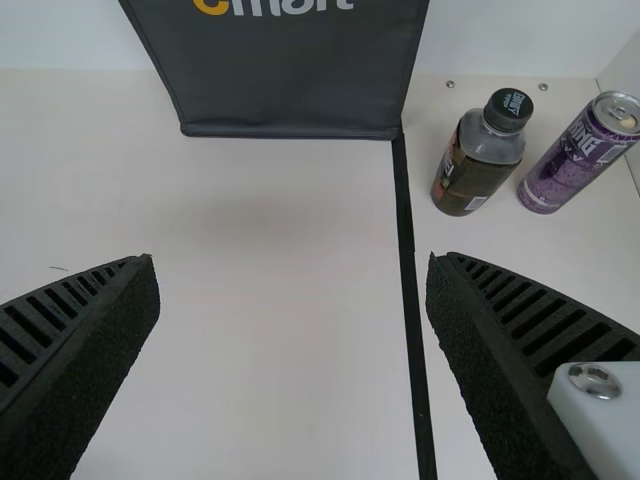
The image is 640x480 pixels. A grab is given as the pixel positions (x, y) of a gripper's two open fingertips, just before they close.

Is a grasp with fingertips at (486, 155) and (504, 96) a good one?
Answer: Yes

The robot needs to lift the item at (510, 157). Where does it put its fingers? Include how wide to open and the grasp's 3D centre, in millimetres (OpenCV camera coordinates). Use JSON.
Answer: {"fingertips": [[459, 111], [535, 141]], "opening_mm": 78, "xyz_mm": [172, -111, 383]}

